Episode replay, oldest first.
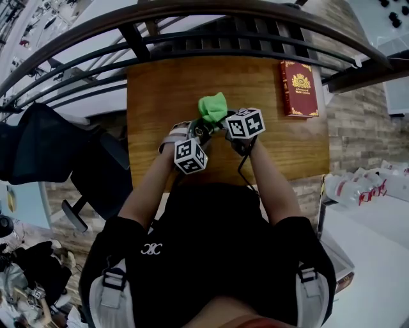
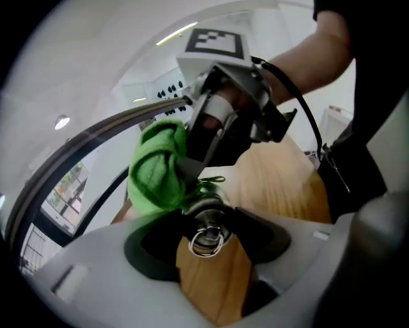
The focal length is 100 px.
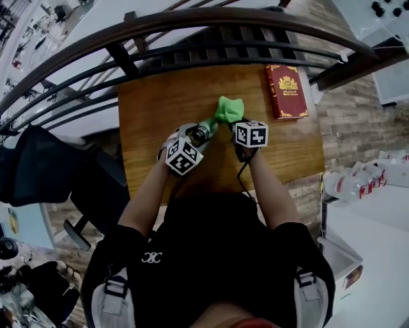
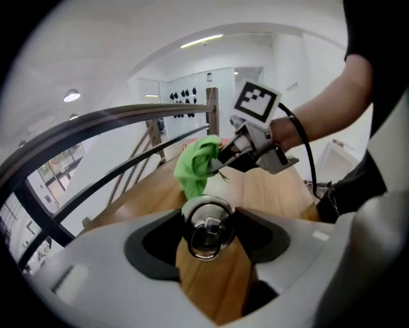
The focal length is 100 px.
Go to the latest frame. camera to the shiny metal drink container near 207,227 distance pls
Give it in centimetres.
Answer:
8.7
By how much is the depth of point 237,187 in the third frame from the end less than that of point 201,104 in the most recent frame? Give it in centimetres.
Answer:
60.0
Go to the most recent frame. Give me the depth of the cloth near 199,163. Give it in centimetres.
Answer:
17.4
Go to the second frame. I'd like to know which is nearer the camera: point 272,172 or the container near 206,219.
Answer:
container near 206,219
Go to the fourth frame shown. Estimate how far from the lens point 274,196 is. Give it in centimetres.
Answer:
22.5
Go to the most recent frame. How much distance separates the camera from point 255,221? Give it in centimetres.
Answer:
7.3
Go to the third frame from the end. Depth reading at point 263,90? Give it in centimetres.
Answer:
7.5
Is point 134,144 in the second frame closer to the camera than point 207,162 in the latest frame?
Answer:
nope
